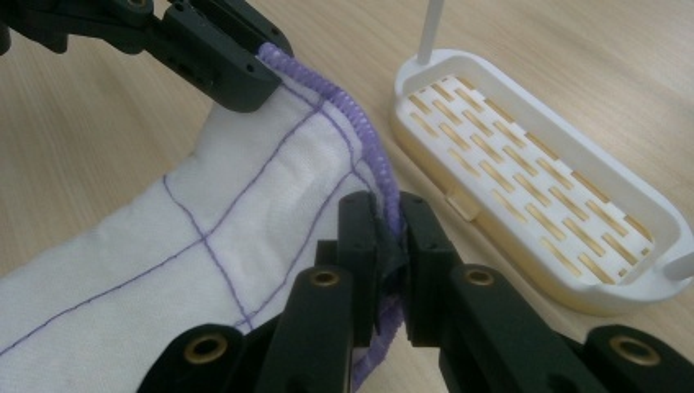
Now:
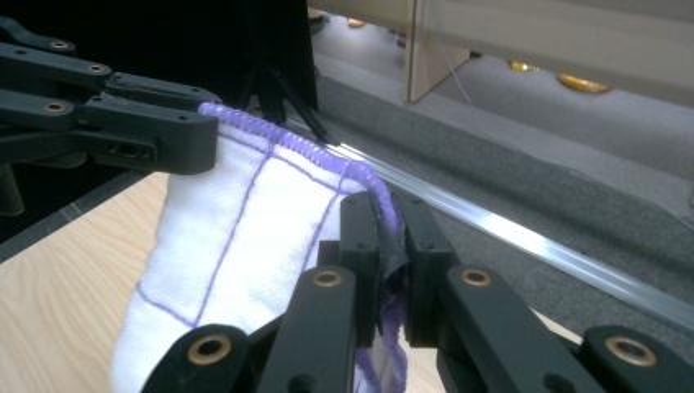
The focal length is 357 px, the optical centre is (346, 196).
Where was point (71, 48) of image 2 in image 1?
moved
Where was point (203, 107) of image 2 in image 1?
moved
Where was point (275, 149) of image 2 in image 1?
moved
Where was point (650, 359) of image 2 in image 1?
on the gripper
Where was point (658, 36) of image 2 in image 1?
out of view
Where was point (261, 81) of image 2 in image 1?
out of view
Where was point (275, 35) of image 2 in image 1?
out of view
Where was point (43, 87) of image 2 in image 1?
moved
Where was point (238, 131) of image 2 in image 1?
moved
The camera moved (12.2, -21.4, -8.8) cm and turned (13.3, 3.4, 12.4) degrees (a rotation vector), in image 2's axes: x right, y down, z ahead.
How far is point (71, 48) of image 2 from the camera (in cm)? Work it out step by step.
Same point in image 1: it moved, so can't triangulate
Depth ≈ 14.7 cm
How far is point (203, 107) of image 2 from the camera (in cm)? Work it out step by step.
Same point in image 1: it moved, so can't triangulate
Depth ≈ 13.8 cm
